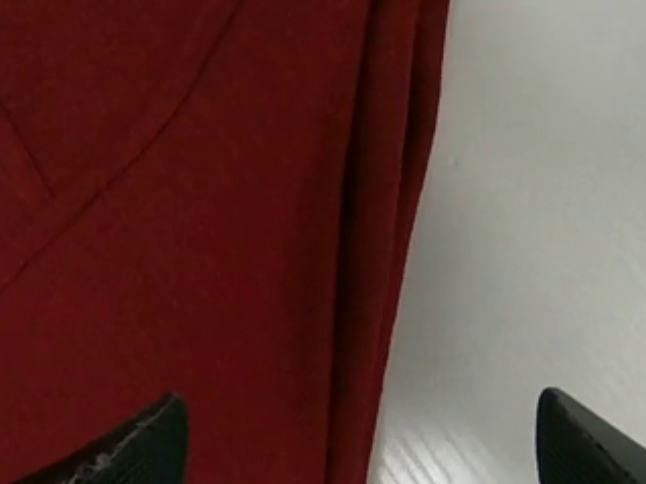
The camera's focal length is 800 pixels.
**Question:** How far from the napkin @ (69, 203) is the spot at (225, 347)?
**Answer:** approx 68 millimetres

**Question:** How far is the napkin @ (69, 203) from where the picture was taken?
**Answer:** I'd say 254 millimetres.

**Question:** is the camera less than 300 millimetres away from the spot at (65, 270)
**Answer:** yes

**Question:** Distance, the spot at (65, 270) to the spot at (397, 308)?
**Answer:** Around 106 millimetres, point to point.

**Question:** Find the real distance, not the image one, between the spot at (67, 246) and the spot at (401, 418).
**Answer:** Just about 117 millimetres.

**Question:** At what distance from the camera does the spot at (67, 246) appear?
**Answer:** It's 254 millimetres away.

